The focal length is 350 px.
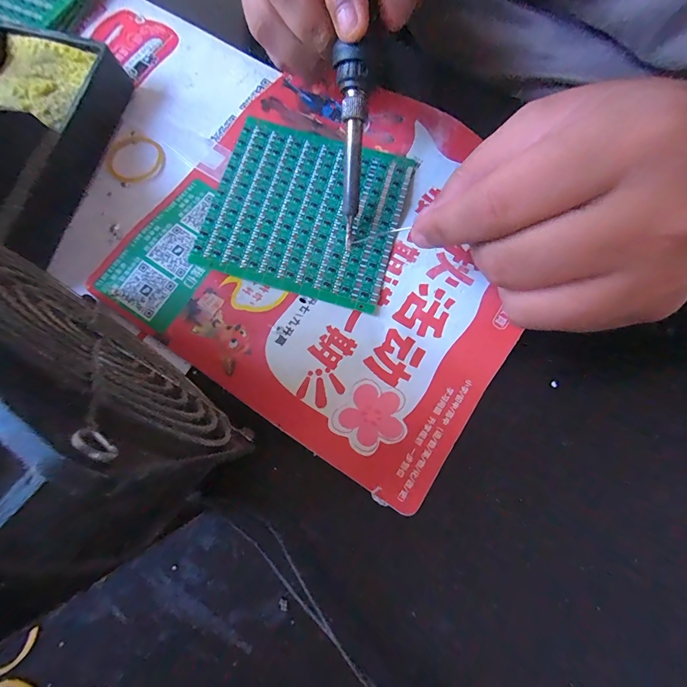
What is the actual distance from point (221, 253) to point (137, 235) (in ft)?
0.15

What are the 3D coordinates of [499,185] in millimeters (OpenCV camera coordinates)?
(51, -52, 115)

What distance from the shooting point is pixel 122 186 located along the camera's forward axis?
0.20 meters

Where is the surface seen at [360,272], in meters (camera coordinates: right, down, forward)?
(0.009, -0.038, 0.184)

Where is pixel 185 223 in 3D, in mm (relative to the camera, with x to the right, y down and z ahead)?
(-86, -65, 190)

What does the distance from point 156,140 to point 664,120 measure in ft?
0.77

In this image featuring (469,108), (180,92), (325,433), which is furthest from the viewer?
(469,108)

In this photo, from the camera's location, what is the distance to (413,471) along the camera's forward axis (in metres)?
0.16

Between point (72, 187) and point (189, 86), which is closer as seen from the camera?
point (72, 187)

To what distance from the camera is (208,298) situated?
18.0 centimetres

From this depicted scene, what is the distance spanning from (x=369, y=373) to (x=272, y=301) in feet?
0.20

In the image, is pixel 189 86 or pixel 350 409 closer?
pixel 350 409

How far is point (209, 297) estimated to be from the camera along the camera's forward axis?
18.1 centimetres

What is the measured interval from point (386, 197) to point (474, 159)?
0.06m

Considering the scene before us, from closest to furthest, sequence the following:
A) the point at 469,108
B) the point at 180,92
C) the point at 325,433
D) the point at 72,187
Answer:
the point at 325,433 < the point at 72,187 < the point at 180,92 < the point at 469,108

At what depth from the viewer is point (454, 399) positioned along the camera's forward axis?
6.77 inches

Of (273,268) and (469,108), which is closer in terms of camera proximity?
(273,268)

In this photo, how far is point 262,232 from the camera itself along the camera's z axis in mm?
188

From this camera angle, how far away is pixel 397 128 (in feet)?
0.67

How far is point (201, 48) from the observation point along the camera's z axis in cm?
22.4

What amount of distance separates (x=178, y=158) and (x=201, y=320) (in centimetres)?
10.1

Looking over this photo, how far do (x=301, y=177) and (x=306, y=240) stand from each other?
3.8 centimetres

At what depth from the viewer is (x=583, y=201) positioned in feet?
0.35
